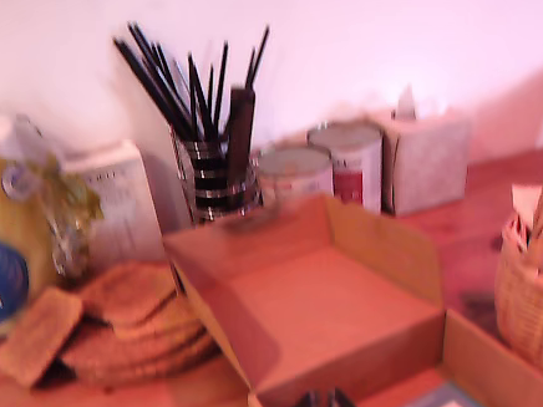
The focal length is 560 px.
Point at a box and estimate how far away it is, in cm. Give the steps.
Position in the image: (426, 151)
Endpoints: (420, 120), (422, 210)
Apparent size = √((422 − 420)² + (210 − 120)²) = 90 px
Physical size ≈ 12.4 cm
Depth = focal length × physical size ÷ apparent size = 560 × 12.4 ÷ 90 = 77.2 cm
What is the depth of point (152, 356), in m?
0.534
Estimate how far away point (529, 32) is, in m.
0.830
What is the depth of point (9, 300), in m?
0.597
